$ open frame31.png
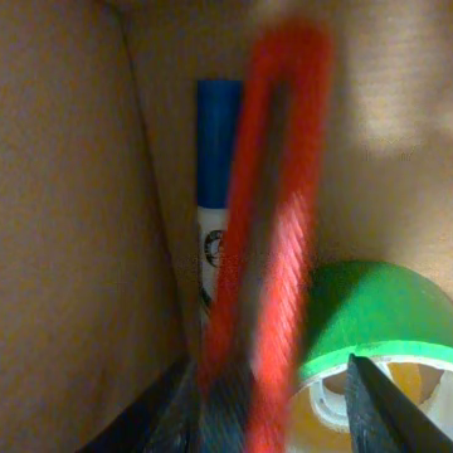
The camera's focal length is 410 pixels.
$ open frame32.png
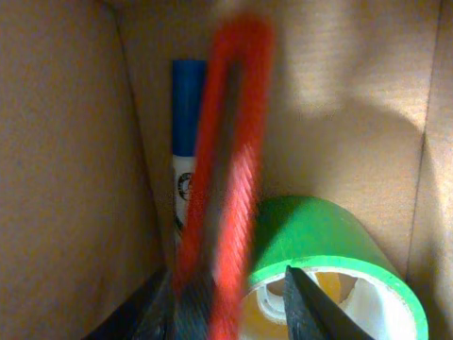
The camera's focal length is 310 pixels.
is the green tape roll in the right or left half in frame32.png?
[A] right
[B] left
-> A
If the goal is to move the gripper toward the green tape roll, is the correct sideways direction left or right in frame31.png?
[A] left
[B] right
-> B
